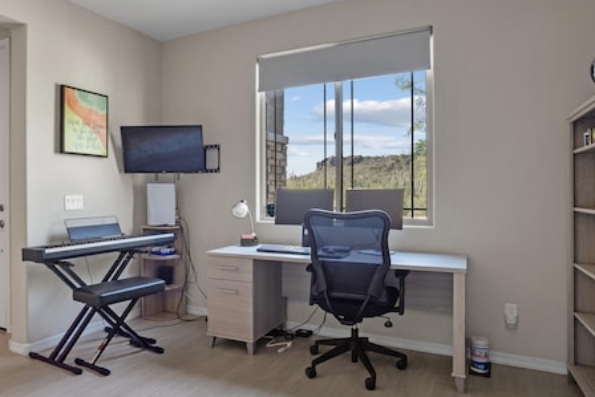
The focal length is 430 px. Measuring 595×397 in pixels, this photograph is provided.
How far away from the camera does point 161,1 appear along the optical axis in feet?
11.0

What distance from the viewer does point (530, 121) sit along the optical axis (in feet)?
9.56

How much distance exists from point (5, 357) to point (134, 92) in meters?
2.43

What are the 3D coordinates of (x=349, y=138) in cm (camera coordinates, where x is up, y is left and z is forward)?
(50, -43, 356)

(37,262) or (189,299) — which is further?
(189,299)

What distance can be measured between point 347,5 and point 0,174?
321 cm

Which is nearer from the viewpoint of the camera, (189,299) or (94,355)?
(94,355)

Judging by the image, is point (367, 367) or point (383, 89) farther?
point (383, 89)

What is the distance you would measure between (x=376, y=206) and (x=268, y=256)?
33.7 inches

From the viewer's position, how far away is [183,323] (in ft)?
12.4

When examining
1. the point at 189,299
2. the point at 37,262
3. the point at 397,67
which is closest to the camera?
the point at 37,262

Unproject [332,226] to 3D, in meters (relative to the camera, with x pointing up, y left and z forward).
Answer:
(-0.17, -0.21, 2.67)

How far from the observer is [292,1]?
3.42 m

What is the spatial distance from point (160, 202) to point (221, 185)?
58 cm

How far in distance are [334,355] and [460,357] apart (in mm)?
760

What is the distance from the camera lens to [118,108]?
3.75m

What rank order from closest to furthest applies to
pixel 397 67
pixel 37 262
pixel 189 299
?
pixel 37 262, pixel 397 67, pixel 189 299

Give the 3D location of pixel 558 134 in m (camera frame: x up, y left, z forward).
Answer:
(0.41, -1.66, 2.85)

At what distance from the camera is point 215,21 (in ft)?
12.4

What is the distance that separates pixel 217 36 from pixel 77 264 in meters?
2.39

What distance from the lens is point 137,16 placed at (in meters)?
3.60

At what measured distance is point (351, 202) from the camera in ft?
10.5

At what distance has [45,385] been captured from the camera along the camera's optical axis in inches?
99.1
